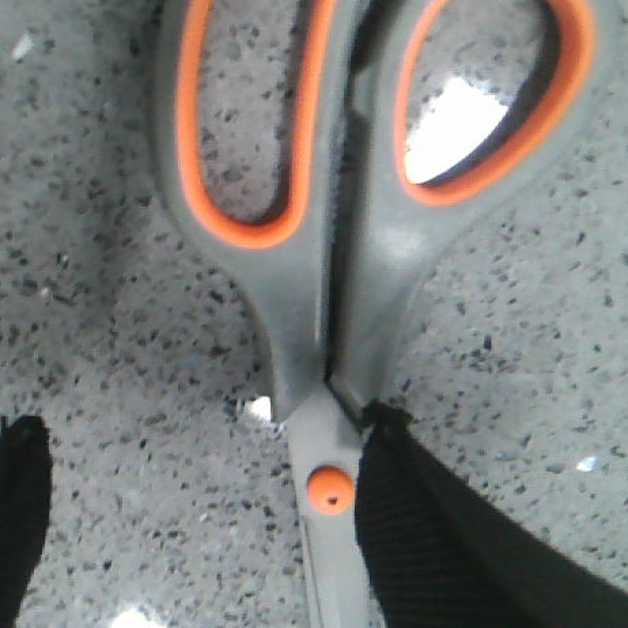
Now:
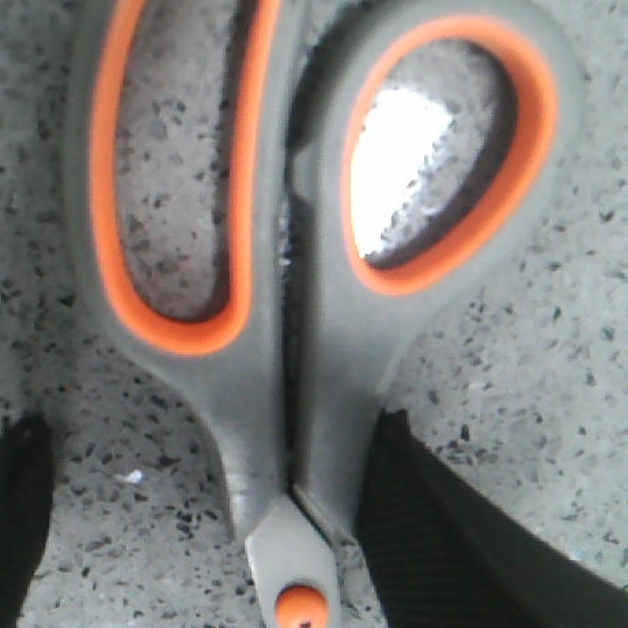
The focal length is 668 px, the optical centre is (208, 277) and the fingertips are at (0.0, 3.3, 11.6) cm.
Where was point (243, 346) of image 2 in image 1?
[295, 244]
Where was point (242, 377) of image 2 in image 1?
[293, 272]
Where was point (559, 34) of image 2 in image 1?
out of view
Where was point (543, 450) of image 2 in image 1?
[559, 364]
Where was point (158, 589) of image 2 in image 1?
[204, 464]
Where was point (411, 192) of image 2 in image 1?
[456, 117]
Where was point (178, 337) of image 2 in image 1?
[238, 235]
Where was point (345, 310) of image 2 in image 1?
[389, 217]
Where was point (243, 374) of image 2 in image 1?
[294, 269]
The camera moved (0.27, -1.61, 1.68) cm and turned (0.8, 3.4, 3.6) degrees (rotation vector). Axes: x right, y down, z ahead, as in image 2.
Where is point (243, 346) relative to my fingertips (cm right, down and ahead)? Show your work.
In image 1: (295, 244)
Lens distortion: small
Corrected for the turn = (295, 244) rotated by (-0.8, -3.4, -3.6) degrees = (253, 249)
Disparity in y = 249 − 346 = -97 px
Pixels from centre = 249 − 277 = -28 px
Depth = (focal length × move down − pixels from centre × move ahead) ÷ disparity = (668 × (-1.61) − (-28) × 1.68) ÷ (-97) = (-1075.48 − (-47.04)) ÷ (-97) = -1028.44 ÷ (-97) = 10.6 cm
Right of the camera = (x − centre x) × depth ÷ focal length = (243 − 208) × 10.6 ÷ 668 = 0.6 cm
Down from the camera = (y − centre y) × depth ÷ focal length = (346 − 277) × 10.6 ÷ 668 = 1.1 cm
From the fingertips = (right, down, depth) − fingertips = (0.6, 1.1, 10.6) − (0.0, 3.3, 11.6) = (0.6, -2.2, -1.0) cm
Between the fingers? no
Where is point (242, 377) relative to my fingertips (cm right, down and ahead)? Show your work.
In image 1: (293, 272)
Lens distortion: small
Corrected for the turn = (293, 272) rotated by (-0.8, -3.4, -3.6) degrees = (253, 277)
Disparity in y = 277 − 377 = -100 px
Pixels from centre = 277 − 277 = 0 px
Depth = (focal length × move down − pixels from centre × move ahead) ÷ disparity = (668 × (-1.61) − 0 × 1.68) ÷ (-100) = (-1075.48 − 0) ÷ (-100) = -1075.48 ÷ (-100) = 10.8 cm
Right of the camera = (x − centre x) × depth ÷ focal length = (242 − 208) × 10.8 ÷ 668 = 0.5 cm
Down from the camera = (y − centre y) × depth ÷ focal length = (377 − 277) × 10.8 ÷ 668 = 1.6 cm
From the fingertips = (right, down, depth) − fingertips = (0.5, 1.6, 10.8) − (0.0, 3.3, 11.6) = (0.5, -1.7, -0.8) cm
Between the fingers? no
